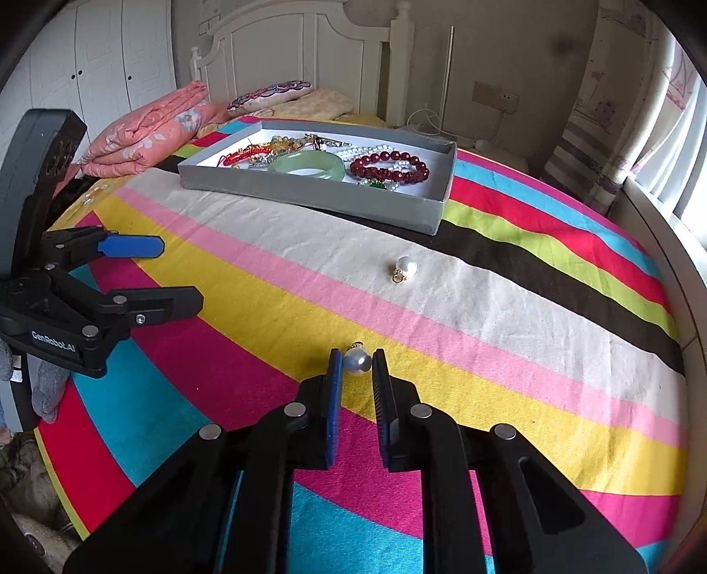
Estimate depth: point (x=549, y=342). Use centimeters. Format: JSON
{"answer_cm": 14}
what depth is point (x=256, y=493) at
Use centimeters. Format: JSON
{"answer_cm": 4}
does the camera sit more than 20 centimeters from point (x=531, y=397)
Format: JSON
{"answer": false}
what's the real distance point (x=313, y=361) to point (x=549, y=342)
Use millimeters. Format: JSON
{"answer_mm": 149}
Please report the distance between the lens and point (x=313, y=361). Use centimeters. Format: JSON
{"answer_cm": 14}
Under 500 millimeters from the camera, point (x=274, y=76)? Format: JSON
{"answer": false}
